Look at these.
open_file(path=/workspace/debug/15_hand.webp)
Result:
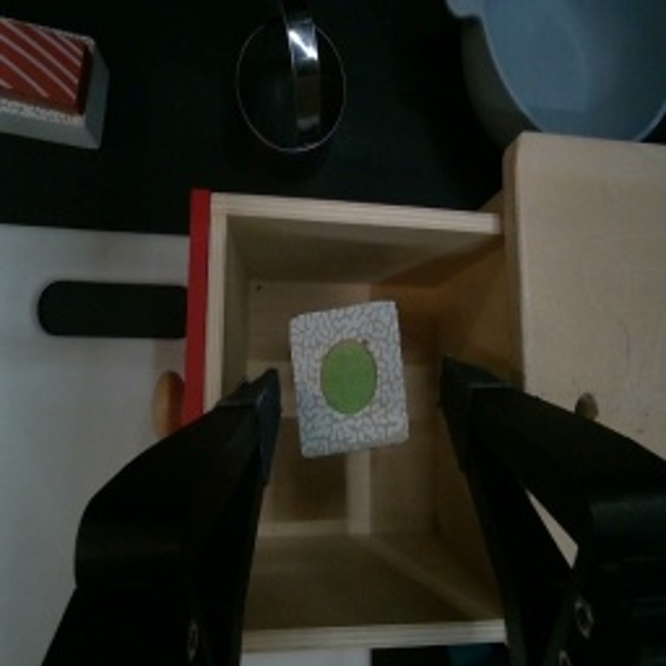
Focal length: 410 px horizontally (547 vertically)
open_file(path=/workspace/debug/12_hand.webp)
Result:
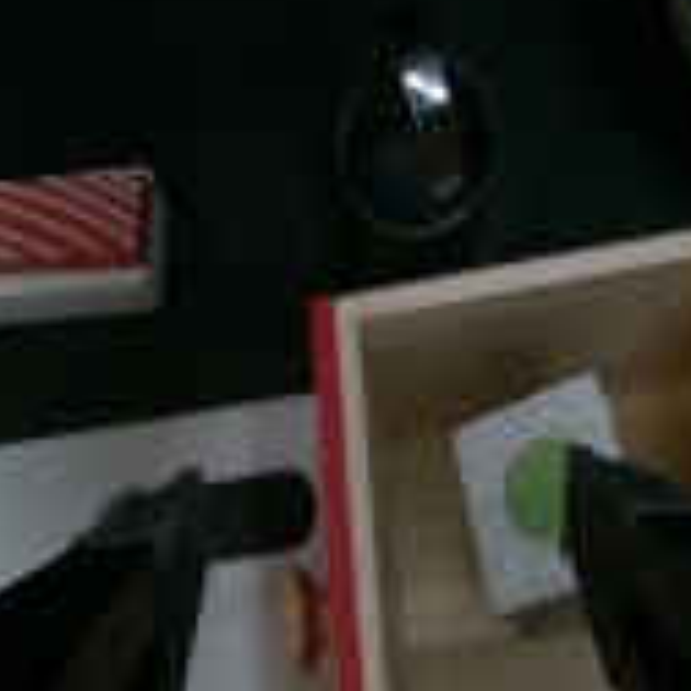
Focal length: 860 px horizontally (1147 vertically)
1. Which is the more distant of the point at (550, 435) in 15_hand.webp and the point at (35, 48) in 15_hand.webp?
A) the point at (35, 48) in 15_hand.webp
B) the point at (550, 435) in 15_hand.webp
A
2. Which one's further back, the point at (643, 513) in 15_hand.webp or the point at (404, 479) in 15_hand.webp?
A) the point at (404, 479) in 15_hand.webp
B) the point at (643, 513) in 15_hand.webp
A
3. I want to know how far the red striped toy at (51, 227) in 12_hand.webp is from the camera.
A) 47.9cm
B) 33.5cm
B
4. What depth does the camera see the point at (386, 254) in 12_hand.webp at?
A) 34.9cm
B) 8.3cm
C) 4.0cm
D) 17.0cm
A
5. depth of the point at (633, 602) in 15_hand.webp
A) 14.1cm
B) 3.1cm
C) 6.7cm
C
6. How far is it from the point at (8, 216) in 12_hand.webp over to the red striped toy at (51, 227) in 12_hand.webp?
1.9cm
